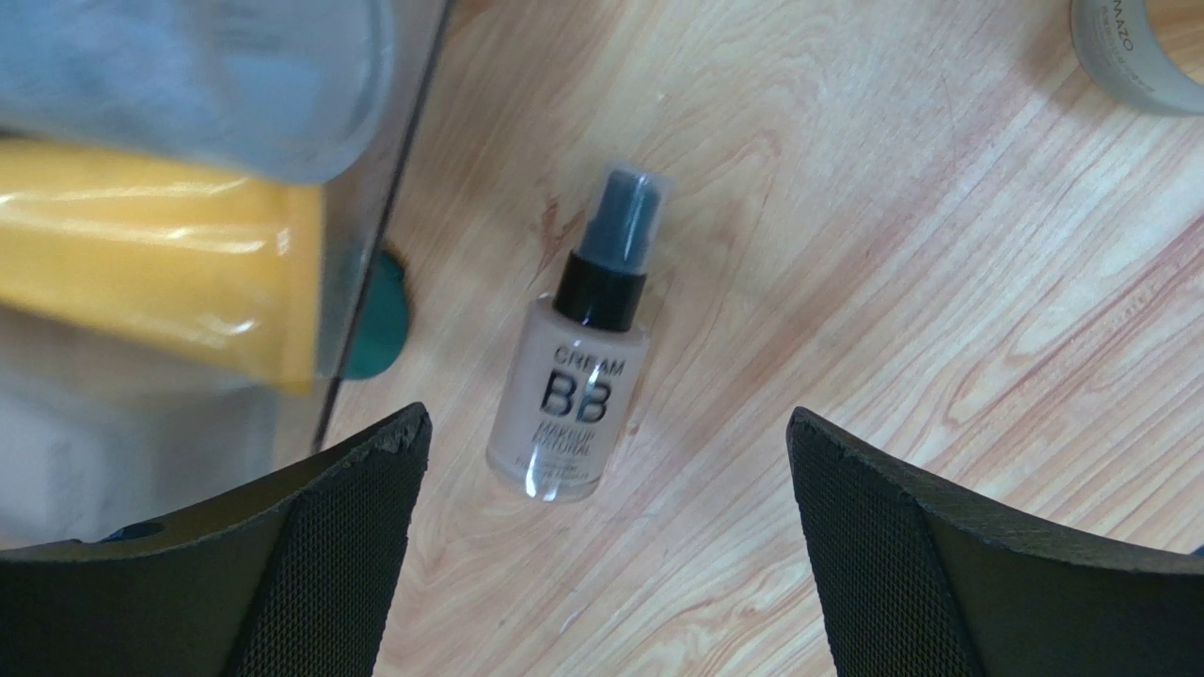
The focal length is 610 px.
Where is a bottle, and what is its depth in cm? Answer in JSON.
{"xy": [578, 358], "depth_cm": 16.7}
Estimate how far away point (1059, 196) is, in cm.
15.7
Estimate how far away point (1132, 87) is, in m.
0.14
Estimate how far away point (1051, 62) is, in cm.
15.0
